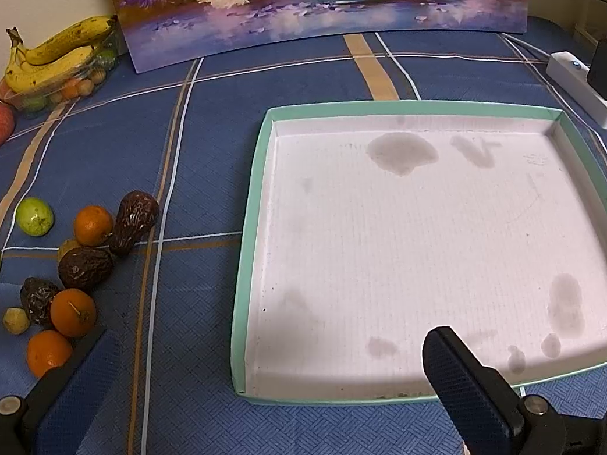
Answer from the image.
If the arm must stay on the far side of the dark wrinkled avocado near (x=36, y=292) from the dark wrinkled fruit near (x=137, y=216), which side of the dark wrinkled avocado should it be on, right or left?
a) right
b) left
b) left
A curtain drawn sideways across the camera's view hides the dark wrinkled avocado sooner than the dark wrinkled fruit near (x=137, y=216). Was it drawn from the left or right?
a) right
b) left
b) left
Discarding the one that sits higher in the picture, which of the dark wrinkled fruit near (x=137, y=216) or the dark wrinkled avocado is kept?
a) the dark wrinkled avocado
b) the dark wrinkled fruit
a) the dark wrinkled avocado
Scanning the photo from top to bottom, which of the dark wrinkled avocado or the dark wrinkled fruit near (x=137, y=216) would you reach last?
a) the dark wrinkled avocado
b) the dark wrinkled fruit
a) the dark wrinkled avocado
